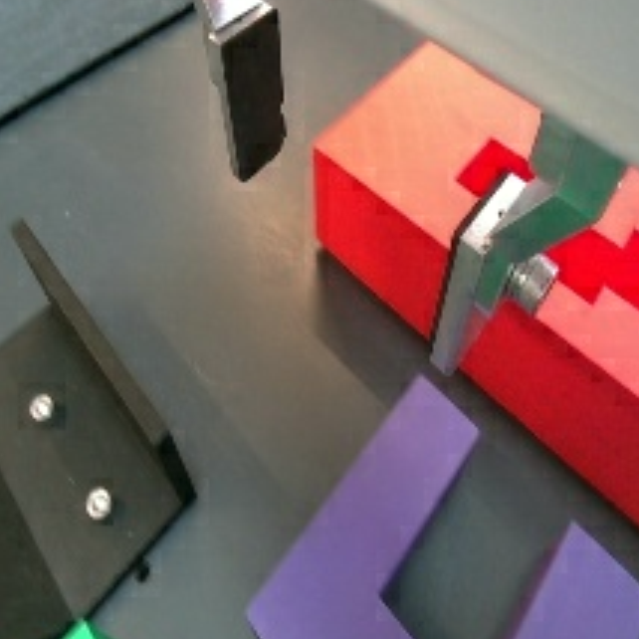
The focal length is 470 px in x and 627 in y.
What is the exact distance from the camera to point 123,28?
369mm

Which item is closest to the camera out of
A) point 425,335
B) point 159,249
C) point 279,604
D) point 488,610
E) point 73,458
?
point 279,604

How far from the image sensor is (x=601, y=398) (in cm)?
17.6

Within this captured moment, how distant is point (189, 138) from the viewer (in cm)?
32.3

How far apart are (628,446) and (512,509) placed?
49 mm

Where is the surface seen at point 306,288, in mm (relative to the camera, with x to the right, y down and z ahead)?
(-7, -13, 260)

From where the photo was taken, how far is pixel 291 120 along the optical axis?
1.086ft

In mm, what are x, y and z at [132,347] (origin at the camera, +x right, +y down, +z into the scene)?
(-98, 11, 243)

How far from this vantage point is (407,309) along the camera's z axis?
0.238m

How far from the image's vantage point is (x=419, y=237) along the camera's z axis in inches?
8.22

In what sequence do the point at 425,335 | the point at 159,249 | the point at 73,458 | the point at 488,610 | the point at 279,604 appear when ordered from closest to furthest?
the point at 279,604 < the point at 488,610 < the point at 73,458 < the point at 425,335 < the point at 159,249

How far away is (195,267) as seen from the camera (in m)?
0.268

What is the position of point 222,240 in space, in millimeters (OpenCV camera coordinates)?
(-58, -35, 278)

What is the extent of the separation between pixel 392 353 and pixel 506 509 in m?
0.076

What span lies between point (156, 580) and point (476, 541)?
134 mm

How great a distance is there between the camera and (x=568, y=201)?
93 millimetres

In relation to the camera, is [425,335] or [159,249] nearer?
[425,335]

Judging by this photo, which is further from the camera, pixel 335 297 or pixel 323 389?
pixel 335 297

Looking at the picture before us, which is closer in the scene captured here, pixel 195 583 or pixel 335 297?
pixel 195 583

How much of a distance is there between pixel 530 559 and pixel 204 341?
0.171m

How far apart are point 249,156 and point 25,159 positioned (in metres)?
0.221

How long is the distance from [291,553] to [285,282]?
0.411ft

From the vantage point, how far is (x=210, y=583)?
0.618 feet
